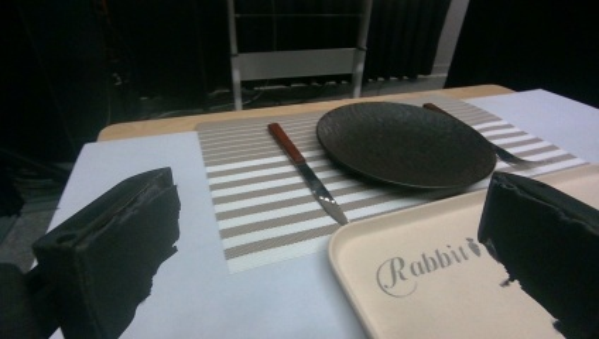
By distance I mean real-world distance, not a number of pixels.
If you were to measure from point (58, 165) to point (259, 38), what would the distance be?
4.080ft

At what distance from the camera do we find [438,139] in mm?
396

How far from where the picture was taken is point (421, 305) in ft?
0.691

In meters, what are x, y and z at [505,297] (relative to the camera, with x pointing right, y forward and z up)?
(0.147, 0.218, -0.091)

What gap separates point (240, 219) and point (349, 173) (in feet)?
0.436

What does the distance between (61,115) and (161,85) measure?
0.641 metres

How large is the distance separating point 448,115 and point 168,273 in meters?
0.437

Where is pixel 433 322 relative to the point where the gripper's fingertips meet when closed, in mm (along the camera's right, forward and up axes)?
(78, 87, -93)

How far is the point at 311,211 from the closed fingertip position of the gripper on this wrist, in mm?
178

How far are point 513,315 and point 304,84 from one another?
227.7cm

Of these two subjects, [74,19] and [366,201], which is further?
[74,19]

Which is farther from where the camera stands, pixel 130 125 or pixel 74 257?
pixel 130 125

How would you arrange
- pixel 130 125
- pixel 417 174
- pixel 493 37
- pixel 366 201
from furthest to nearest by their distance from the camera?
pixel 493 37, pixel 130 125, pixel 417 174, pixel 366 201

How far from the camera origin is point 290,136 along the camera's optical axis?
0.412 metres

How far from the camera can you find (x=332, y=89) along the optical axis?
7.620ft

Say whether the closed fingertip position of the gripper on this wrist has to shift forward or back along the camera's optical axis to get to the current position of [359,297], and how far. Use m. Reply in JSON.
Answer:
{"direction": "forward", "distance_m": 0.101}

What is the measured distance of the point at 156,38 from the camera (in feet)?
5.290

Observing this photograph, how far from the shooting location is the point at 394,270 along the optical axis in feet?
0.768

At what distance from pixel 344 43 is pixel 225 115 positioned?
185.2 cm

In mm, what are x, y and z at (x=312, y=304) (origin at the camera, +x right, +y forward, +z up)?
(9, 211, -93)

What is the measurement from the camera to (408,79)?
2616 millimetres

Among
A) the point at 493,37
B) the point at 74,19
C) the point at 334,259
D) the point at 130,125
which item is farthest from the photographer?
the point at 493,37

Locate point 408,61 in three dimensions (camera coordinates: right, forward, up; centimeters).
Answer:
(90.1, 252.1, 89.7)

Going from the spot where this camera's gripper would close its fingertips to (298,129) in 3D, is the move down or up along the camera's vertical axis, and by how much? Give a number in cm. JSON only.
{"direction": "up", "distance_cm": 6.5}

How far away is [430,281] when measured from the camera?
22.6 cm

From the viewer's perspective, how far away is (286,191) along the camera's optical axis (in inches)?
12.33

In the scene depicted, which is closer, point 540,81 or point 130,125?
point 130,125
